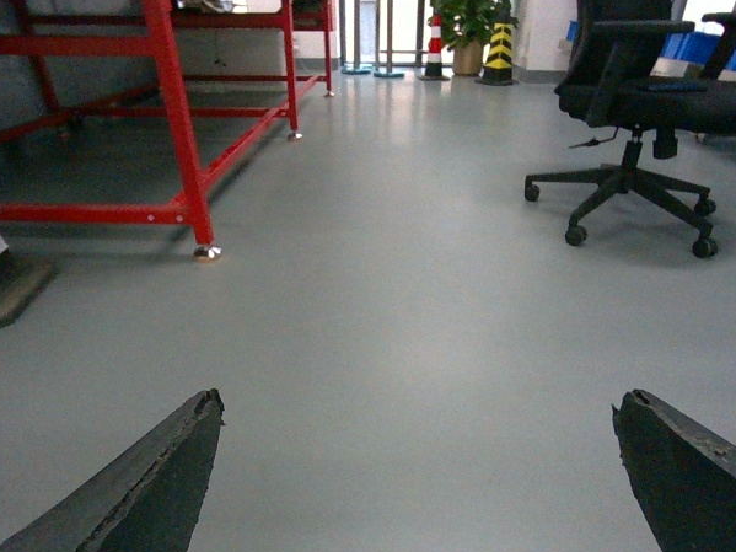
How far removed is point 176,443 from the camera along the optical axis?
0.08 metres

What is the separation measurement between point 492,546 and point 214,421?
693 mm

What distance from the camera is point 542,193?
6.296 ft

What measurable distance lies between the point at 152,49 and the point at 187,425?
4.144 feet

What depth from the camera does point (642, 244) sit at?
152.4 cm

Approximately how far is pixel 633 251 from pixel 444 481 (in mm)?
1062

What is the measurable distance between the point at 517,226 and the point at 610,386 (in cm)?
77.6

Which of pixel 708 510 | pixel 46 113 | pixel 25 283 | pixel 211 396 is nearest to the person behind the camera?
pixel 708 510

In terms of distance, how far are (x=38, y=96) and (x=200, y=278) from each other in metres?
1.96

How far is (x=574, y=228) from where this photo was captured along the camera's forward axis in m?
1.50

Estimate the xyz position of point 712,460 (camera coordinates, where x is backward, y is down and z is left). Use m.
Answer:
(-0.074, 0.028, -0.053)

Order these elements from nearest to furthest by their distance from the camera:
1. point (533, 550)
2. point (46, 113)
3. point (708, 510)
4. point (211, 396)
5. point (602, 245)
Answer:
1. point (708, 510)
2. point (211, 396)
3. point (533, 550)
4. point (602, 245)
5. point (46, 113)

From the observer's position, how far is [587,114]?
4.707 ft

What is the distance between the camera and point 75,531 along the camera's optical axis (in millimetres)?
64

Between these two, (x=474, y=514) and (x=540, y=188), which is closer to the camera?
(x=474, y=514)

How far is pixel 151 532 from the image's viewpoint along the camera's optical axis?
0.08 metres

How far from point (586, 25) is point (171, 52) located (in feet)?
3.81

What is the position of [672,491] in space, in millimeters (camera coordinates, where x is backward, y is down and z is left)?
(-81, 36, -52)

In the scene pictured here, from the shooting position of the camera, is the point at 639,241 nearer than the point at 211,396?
No

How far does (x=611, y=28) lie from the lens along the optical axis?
1.28 m

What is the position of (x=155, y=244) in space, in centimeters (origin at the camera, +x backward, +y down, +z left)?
(-150.4, -9.7, 65.0)

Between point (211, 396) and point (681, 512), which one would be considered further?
point (211, 396)

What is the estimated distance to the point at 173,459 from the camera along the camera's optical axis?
0.08 m
